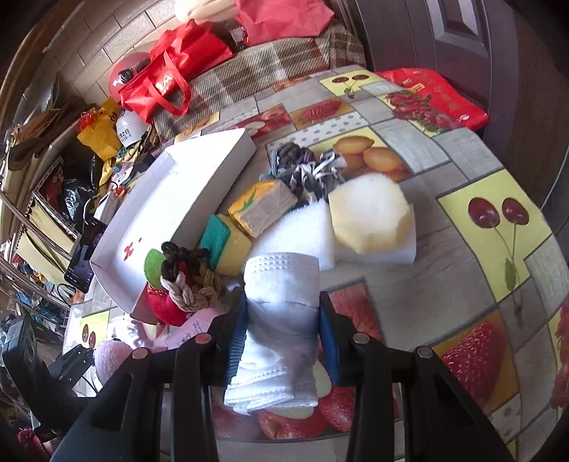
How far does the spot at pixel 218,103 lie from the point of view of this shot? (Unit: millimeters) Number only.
591

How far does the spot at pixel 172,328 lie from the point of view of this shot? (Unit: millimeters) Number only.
208

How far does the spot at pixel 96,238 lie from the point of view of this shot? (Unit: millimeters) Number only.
350

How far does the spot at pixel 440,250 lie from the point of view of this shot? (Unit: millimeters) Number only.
153

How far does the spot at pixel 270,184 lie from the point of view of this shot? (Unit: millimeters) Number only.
188

